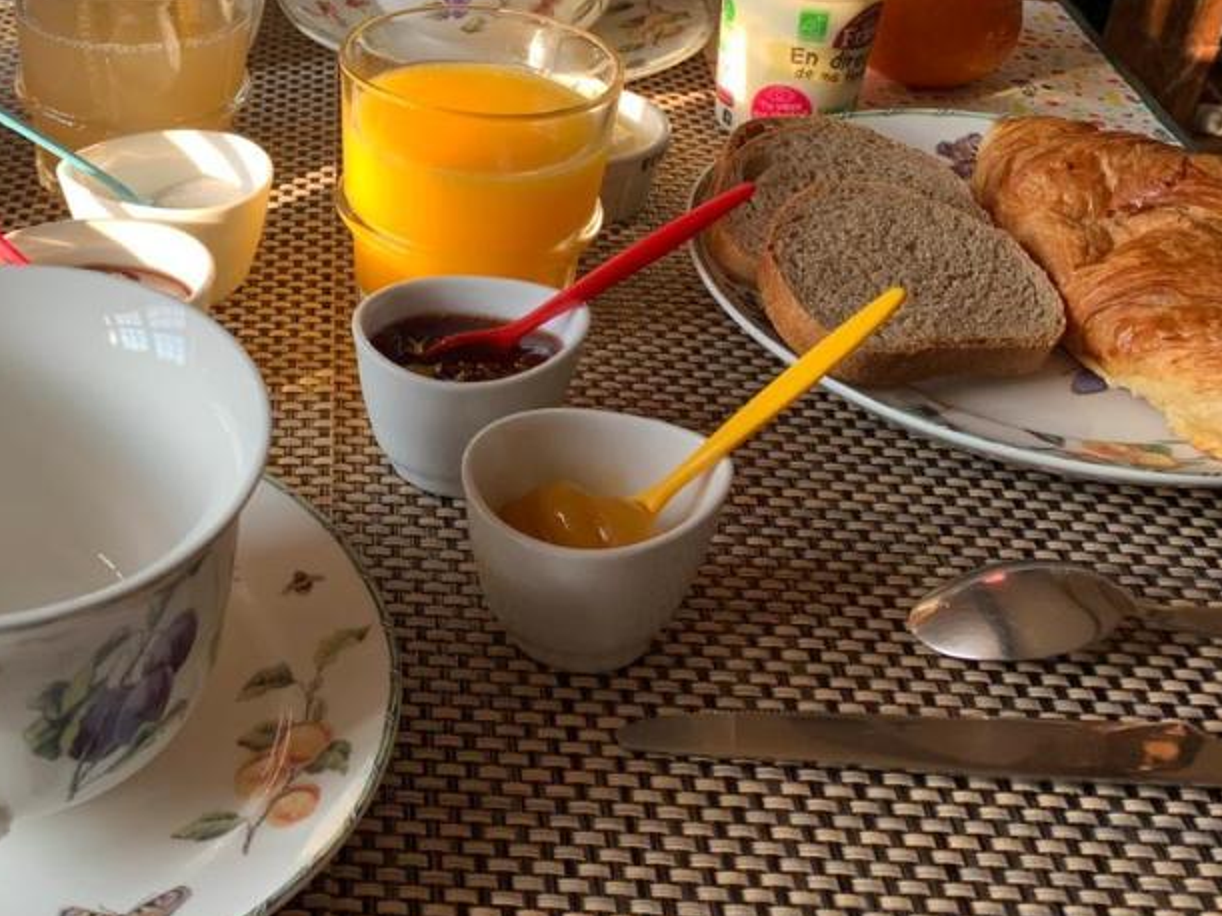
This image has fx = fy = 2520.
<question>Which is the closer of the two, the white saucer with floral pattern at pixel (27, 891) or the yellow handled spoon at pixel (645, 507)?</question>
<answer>The white saucer with floral pattern is nearer.</answer>
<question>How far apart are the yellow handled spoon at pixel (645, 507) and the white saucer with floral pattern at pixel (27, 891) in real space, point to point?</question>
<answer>It's about 18.3 centimetres.</answer>
